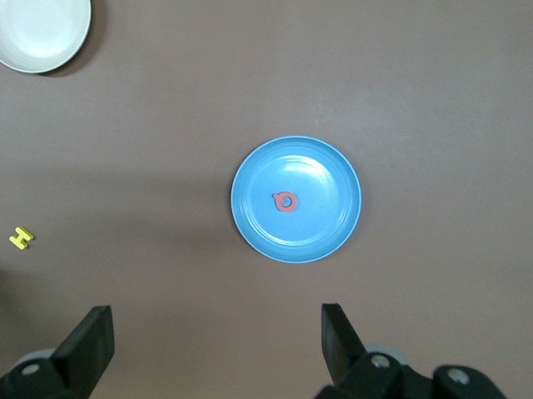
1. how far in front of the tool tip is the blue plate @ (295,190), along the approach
0.398 m or so.
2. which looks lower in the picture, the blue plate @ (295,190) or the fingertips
In the picture, the fingertips appear lower than the blue plate @ (295,190).
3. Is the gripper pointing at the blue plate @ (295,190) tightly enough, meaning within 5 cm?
No.
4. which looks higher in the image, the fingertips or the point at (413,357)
In the image, the fingertips appear higher than the point at (413,357).
